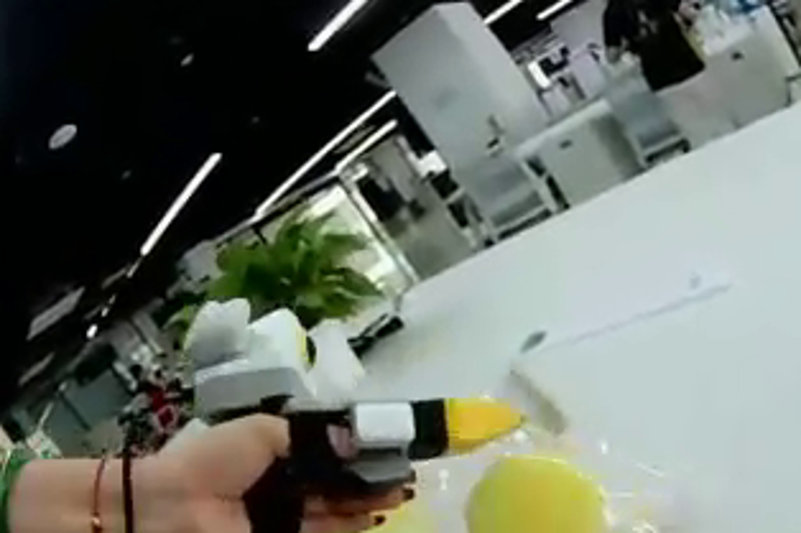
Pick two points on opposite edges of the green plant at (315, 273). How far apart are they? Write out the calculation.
Physical size ≈ 27.5 cm
Endpoints: (219, 259), (370, 281)
Size in pixels = √((370 - 219)² + (281 - 259)²) = 153 px
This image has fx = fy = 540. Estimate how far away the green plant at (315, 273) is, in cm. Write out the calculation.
Distance from the camera = focal length × physical size / size in pixels = 540 × 27.5 / 153 = 97.1 cm
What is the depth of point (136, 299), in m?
5.838
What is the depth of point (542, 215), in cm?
329.9
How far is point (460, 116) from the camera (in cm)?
543.7
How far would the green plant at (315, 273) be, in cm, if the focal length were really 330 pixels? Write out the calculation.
Distance from the camera = focal length × physical size / size in pixels = 330 × 27.5 / 153 = 59.3 cm
